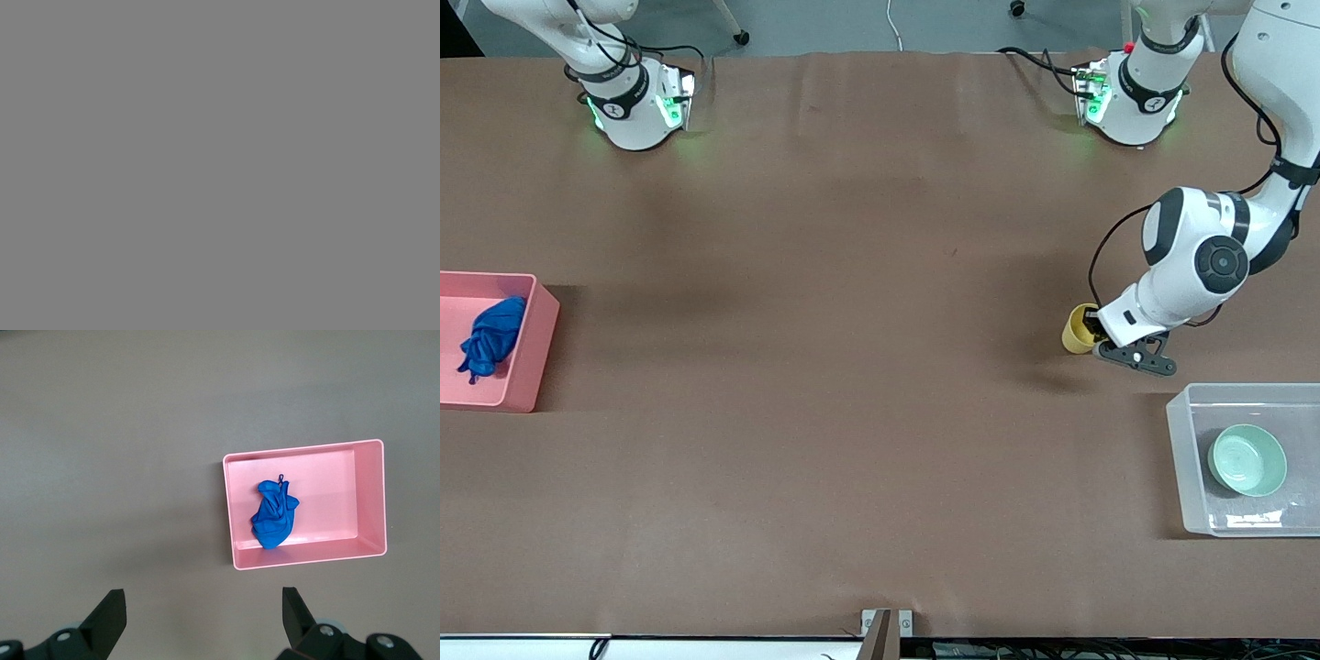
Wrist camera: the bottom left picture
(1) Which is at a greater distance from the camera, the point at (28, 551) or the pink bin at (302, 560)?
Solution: point at (28, 551)
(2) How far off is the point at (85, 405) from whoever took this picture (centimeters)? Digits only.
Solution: 61.1
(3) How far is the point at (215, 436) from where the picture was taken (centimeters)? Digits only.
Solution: 61.9
